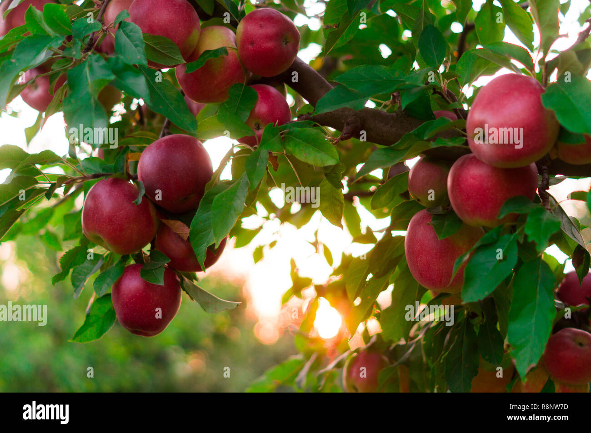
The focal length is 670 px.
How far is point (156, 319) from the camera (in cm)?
74.2
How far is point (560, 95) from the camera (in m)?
0.51
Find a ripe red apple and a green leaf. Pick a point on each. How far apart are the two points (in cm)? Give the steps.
Ripe red apple: at (510, 117), depth ≈ 52.7 cm
Green leaf: at (531, 312), depth ≈ 51.3 cm
Gap in the image plane ≈ 15.1 cm
Depth gap = 52.7 − 51.3 = 1.4 cm
Straight-line distance = √(gap in the image plane² + depth gap²) = √(15.1² + 1.4²) = 15.2 cm
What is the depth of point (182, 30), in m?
0.67
